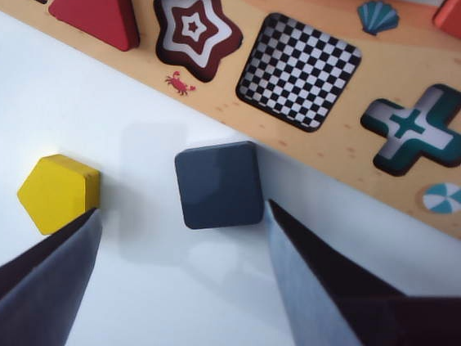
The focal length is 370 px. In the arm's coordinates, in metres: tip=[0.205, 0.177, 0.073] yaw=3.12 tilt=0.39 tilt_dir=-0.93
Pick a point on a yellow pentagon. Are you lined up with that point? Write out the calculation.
Yellow pentagon: at (59, 193)
Where the gripper would land: (190, 205)
Gap right in the image: about -0.060 m
Gap up in the image: about -0.002 m
Image right, in the arm's axes = (cos(yaw), sin(yaw)) = (cos(3.12), sin(3.12)) = (-1.000, 0.022)
Image up, in the arm's axes = (-sin(yaw), cos(yaw)) = (-0.022, -1.000)
Move = gap right * image right + gap up * image up = -0.060 * (-1.000, 0.022) + (-0.002) * (-0.022, -1.000) = (0.060, 0.001) m
Goal = tip + move = (0.205, 0.177) + (0.060, 0.001) = (0.265, 0.178) m
Distance to move = sqrt(0.060^2 + 0.001^2) = 0.060 m
Lined up (within 0.02 m)? 0.060 >= 0.02, so no
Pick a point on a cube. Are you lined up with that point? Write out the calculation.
Cube: at (221, 185)
Where the gripper would land: (190, 205)
Gap right in the image: about 0.011 m
Gap up in the image: about 0.011 m
Image right, in the arm's axes = (cos(yaw), sin(yaw)) = (cos(3.12), sin(3.12)) = (-1.000, 0.022)
Image up, in the arm's axes = (-sin(yaw), cos(yaw)) = (-0.022, -1.000)
Move = gap right * image right + gap up * image up = 0.011 * (-1.000, 0.022) + 0.011 * (-0.022, -1.000) = (-0.011, -0.011) m
Goal = tip + move = (0.205, 0.177) + (-0.011, -0.011) = (0.194, 0.166) m
Distance to move = sqrt((-0.011)^2 + (-0.011)^2) = 0.016 m
Lined up (within 0.02 m)? 0.016 < 0.02, so yes
